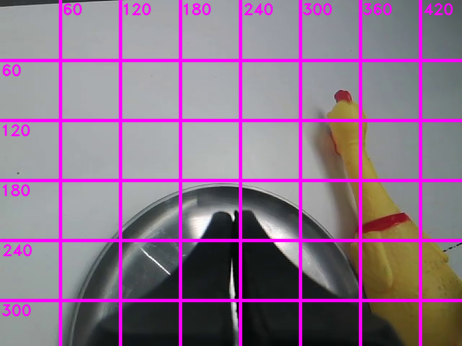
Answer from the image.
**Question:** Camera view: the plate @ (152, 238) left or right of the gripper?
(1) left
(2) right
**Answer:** (1) left

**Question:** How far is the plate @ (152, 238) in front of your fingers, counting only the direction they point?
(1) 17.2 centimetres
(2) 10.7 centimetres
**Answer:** (1) 17.2 centimetres

